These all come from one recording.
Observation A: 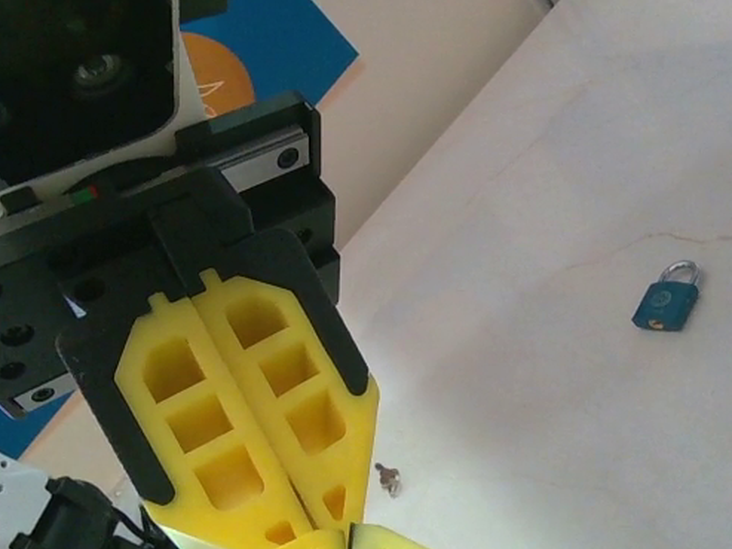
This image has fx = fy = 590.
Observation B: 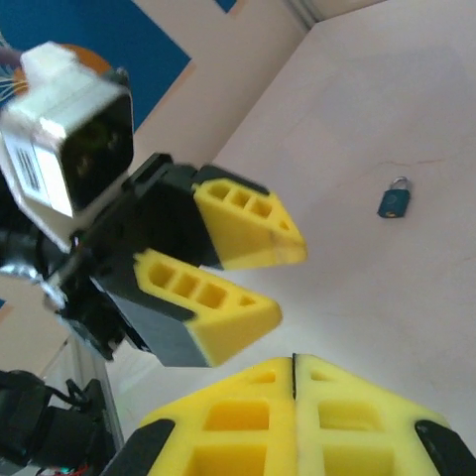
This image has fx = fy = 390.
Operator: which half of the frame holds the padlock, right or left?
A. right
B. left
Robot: A
